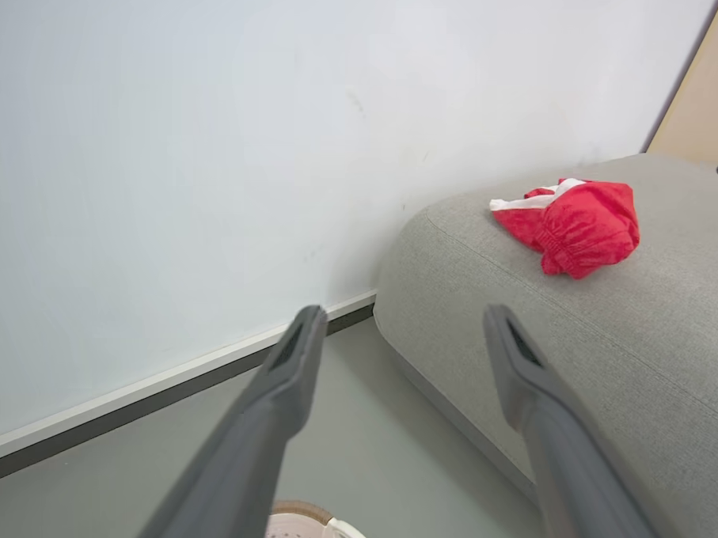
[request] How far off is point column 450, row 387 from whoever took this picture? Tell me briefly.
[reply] Roughly 555 millimeters.
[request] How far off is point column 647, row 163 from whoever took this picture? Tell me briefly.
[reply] Roughly 823 millimeters.
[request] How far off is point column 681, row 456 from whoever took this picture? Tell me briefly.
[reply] Roughly 339 millimeters.
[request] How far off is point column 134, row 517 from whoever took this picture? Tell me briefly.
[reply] Roughly 487 millimeters.
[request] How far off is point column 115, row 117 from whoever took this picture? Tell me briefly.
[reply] Roughly 378 millimeters.
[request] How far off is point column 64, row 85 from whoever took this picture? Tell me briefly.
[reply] Roughly 341 millimeters.
